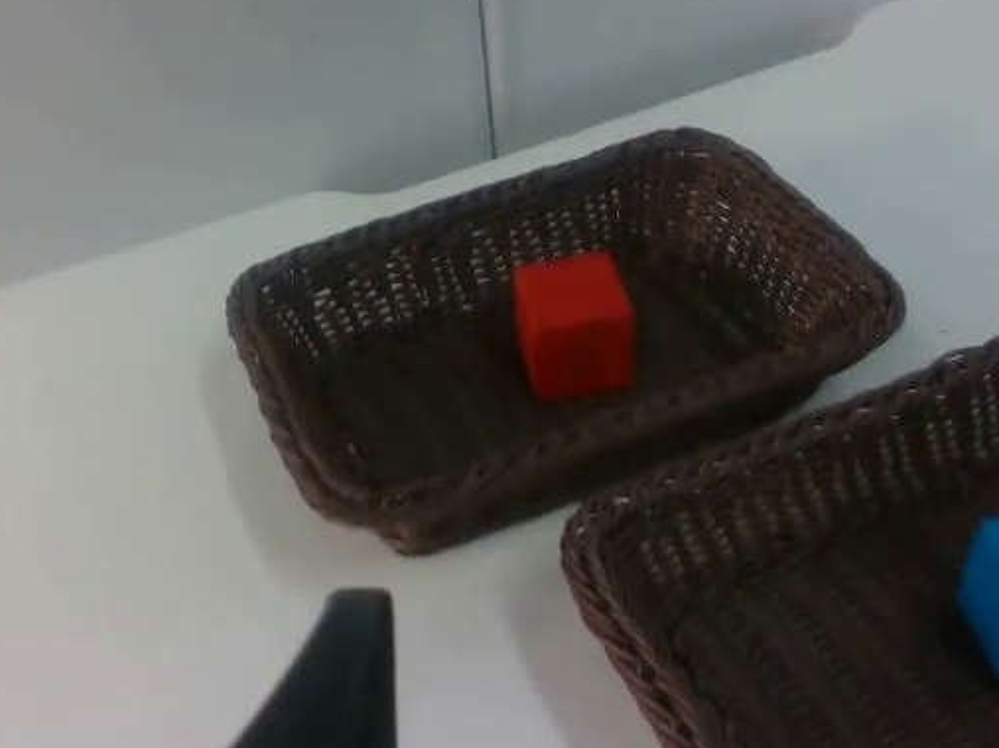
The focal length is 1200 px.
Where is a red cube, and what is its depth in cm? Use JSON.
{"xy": [576, 323], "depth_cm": 56.6}
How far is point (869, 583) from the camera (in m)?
0.512
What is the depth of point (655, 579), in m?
0.508
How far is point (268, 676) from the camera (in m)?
0.524
